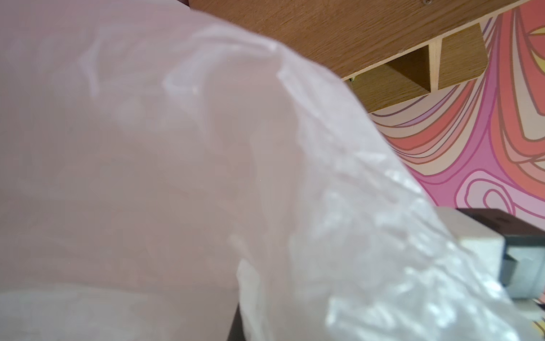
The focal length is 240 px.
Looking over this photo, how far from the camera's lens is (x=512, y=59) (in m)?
0.541

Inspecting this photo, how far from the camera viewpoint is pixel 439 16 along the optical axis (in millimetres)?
251

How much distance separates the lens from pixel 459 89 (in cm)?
58.5

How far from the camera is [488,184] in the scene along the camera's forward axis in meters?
0.566

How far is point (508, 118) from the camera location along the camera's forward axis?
1.791 ft

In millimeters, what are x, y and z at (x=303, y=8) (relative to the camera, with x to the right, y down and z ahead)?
(39, -197, 320)

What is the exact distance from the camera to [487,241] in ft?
0.344

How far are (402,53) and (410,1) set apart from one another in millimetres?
46

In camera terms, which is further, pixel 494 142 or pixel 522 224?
pixel 494 142

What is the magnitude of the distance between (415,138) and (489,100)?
0.147 metres

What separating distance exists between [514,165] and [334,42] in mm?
505

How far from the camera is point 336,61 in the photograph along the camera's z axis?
0.304 m

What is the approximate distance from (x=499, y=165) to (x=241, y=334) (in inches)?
27.12

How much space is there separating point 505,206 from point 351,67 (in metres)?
0.507

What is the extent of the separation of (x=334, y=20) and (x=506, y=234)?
277 millimetres

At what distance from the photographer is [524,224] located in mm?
110

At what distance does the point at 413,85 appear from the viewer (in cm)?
53.5

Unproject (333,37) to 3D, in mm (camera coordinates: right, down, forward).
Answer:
(73, -152, 303)

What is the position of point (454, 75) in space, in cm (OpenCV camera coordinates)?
(35.0, -17.1, 50.1)
